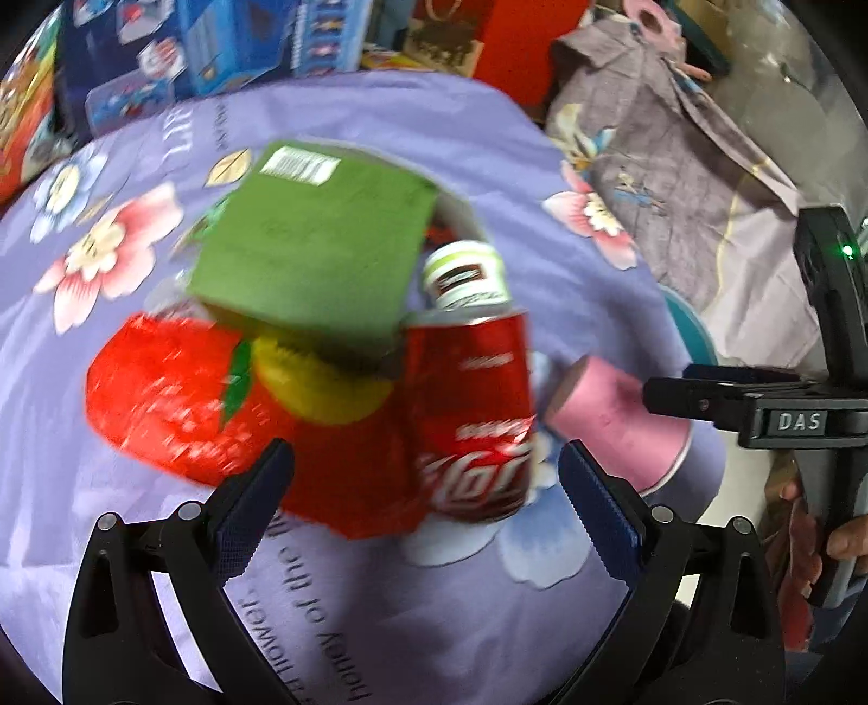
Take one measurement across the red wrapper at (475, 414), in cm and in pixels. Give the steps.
True span ≈ 5.2 cm
Opposite edges: (409, 421), (532, 409)
Apparent span = √((532 − 409)² + (421 − 409)²) = 124 px
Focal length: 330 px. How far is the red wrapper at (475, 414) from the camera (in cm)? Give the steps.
Distance from the camera = focal length × true span ÷ apparent span = 330 × 5.2 ÷ 124 = 13.8 cm
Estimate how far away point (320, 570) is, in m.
0.14
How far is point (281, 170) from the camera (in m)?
0.13
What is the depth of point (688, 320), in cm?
46.8
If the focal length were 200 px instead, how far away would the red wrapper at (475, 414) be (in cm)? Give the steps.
Distance from the camera = focal length × true span ÷ apparent span = 200 × 5.2 ÷ 124 = 8.4 cm
